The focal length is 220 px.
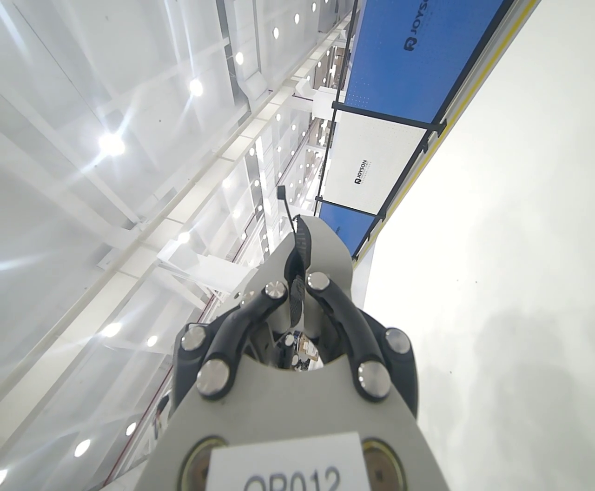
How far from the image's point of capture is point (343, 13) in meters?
10.548

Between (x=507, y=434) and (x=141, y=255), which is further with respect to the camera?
(x=141, y=255)

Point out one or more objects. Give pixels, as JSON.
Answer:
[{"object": "thin black zip tie", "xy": [287, 206]}]

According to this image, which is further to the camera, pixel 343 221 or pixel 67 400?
pixel 67 400

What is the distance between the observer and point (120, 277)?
561.8 centimetres

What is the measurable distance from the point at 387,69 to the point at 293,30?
9.603m

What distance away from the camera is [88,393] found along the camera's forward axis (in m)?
5.459

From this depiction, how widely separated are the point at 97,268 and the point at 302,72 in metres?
10.746

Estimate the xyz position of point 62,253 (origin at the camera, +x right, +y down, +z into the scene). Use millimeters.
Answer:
(-5649, 395, 4862)

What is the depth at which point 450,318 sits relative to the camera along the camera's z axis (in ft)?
0.736

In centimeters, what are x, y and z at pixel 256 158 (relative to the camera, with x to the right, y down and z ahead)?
(-181.4, -323.3, 871.8)

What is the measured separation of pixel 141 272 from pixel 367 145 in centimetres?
643.5

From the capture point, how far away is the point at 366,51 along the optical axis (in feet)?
6.019

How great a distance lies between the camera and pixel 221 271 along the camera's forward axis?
6.033m

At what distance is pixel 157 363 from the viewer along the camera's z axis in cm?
712.0

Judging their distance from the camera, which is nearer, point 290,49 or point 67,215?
point 67,215

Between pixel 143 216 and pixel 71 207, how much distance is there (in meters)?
1.614

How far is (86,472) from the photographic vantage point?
19.132 feet
